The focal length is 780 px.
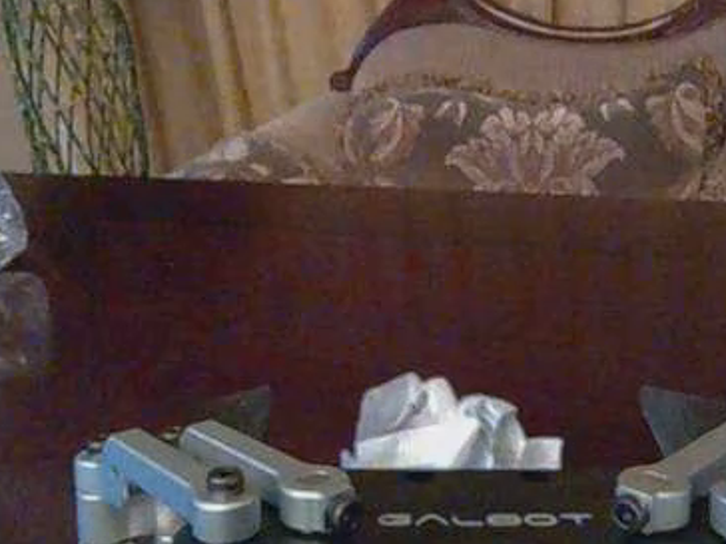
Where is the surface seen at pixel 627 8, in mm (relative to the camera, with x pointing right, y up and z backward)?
(693, 691, -1960)

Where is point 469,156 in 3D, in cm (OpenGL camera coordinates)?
(19.7, 21.3, -141.6)

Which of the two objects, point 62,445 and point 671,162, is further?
point 671,162

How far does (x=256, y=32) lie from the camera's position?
2.461 metres

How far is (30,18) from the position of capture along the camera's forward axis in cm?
193.5

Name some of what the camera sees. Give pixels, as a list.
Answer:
- wad (449, 429)

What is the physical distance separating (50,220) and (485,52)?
1207 mm

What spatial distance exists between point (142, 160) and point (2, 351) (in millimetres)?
1815

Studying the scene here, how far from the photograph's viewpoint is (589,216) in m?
0.424

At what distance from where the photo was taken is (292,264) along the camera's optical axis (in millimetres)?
426

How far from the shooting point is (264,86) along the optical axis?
8.295ft

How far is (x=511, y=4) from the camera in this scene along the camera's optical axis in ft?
6.802

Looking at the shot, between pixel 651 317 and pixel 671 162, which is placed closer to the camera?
pixel 651 317

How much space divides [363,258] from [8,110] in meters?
2.677

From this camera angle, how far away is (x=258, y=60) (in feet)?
8.207

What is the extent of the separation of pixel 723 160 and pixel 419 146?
20.93 inches

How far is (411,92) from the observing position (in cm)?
146.7
